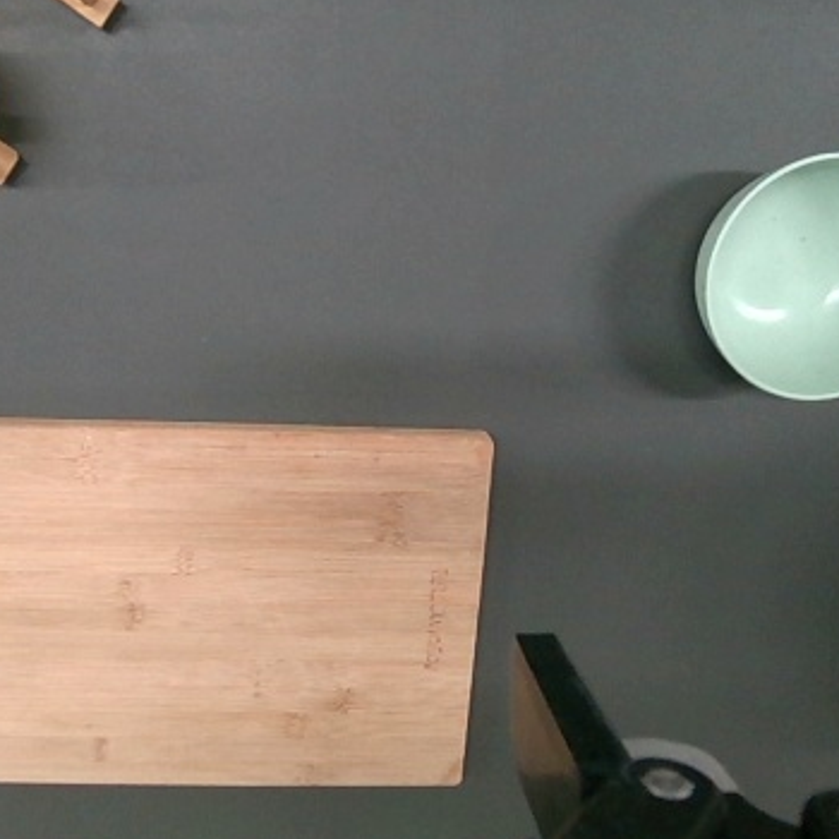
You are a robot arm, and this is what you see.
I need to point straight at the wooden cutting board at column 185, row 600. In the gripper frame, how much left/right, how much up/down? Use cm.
Left: 6.1 centimeters, then down: 12.8 centimeters.
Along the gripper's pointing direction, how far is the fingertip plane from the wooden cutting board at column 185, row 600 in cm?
39.2 centimeters.
